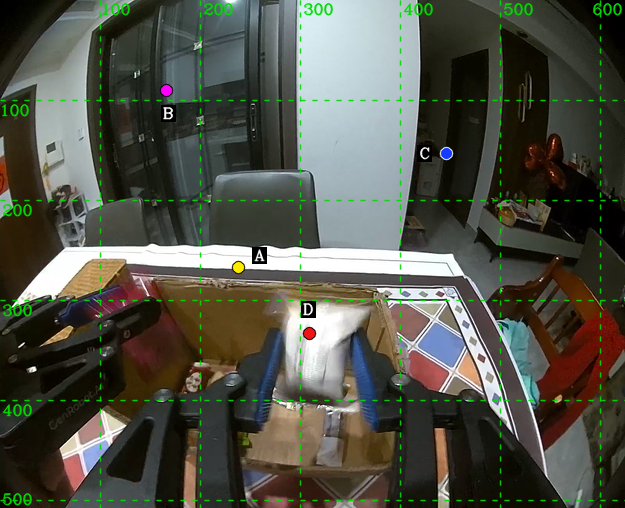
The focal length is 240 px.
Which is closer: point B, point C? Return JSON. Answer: {"estimate": "point B"}
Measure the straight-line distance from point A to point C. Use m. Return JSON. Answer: {"estimate_m": 3.207}
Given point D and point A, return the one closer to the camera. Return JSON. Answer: {"estimate": "point D"}
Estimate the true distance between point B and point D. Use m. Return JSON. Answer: {"estimate_m": 1.670}
